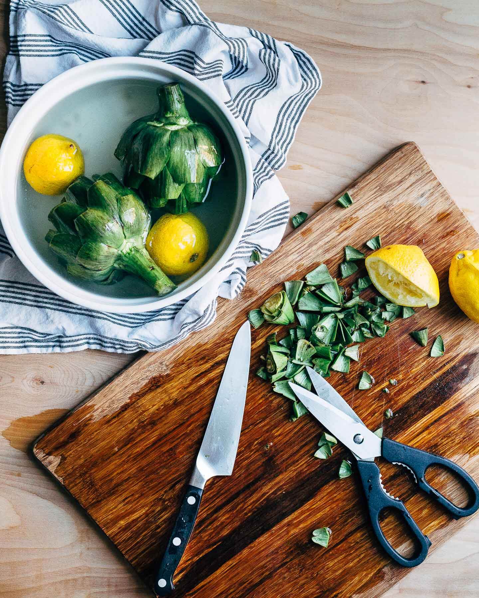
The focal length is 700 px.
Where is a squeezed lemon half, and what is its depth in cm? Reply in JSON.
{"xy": [403, 275], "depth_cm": 69.1}
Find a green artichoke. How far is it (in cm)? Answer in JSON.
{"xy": [104, 234], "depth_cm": 61.7}
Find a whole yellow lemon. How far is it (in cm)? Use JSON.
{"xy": [178, 244], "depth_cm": 64.5}
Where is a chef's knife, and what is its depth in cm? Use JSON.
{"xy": [212, 452], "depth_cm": 72.6}
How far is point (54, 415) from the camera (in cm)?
74.9
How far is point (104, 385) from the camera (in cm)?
73.7
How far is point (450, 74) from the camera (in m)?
0.757
